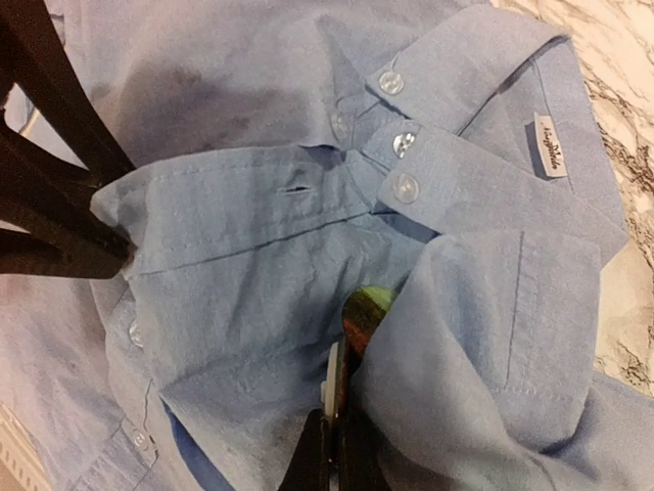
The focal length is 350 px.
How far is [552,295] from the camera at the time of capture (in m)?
0.080

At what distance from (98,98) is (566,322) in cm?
21.8

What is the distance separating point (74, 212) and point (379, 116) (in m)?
0.127

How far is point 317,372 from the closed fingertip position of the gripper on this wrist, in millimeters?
21

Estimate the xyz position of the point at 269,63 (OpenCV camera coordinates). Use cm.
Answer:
(-2.5, -7.6, 13.3)

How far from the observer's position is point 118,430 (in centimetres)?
15.4

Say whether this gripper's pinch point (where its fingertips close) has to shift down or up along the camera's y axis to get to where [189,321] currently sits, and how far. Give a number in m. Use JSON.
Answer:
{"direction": "up", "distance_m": 0.031}

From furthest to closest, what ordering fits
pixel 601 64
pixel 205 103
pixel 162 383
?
pixel 601 64
pixel 205 103
pixel 162 383

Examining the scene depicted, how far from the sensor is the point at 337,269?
0.121 m

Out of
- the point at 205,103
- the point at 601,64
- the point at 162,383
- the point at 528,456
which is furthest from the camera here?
the point at 601,64

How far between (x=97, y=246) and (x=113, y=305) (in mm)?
59

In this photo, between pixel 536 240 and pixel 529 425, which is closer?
pixel 529 425

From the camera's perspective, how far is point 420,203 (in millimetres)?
130

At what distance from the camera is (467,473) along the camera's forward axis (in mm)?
65

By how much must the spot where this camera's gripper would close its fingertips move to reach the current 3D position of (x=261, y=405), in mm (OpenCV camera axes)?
(-21, -5, 1)

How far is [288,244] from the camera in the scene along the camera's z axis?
0.369ft

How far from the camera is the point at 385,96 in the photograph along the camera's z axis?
0.148 metres

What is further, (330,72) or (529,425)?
(330,72)

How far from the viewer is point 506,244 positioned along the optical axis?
8.9cm

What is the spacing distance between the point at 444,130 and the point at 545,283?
87 mm

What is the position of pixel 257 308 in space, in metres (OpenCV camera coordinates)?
(-0.021, 0.019, 0.102)

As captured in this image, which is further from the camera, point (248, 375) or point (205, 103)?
point (205, 103)

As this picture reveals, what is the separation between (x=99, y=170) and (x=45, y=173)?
0.023 m

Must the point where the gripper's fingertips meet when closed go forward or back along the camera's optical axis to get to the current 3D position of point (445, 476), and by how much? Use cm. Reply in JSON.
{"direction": "back", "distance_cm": 2.6}

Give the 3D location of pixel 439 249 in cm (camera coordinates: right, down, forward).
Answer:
(3.1, 0.2, 9.5)

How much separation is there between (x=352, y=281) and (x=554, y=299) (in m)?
0.069

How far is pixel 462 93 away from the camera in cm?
14.3
